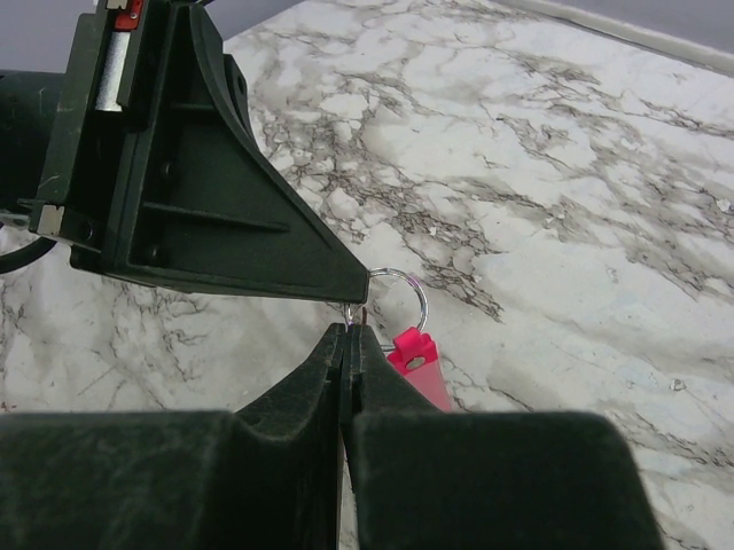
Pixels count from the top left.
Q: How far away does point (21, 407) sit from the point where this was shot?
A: 317mm
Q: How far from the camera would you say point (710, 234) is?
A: 303mm
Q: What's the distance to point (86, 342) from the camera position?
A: 341mm
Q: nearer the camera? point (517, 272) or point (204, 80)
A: Point (204, 80)
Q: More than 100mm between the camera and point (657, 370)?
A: Yes
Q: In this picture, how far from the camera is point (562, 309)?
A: 290mm
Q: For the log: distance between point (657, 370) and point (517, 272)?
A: 102mm
